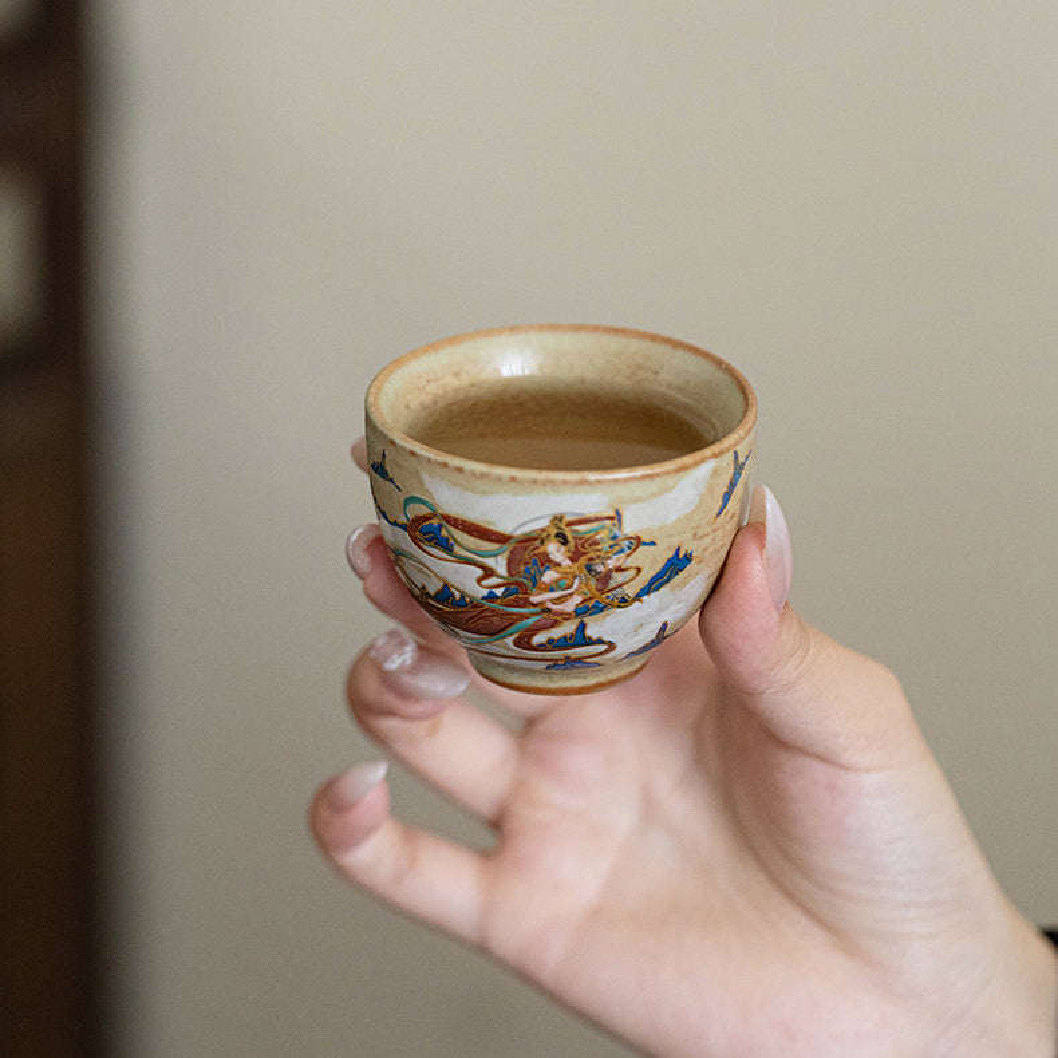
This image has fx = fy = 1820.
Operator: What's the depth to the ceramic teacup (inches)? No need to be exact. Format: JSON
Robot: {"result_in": 11}
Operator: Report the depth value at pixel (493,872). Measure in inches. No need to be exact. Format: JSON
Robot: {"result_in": 15}
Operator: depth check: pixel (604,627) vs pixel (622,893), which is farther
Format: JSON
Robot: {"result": "pixel (622,893)"}
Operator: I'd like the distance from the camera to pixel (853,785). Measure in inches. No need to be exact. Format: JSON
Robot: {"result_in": 13}
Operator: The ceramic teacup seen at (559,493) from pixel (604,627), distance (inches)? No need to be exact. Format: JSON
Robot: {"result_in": 1}
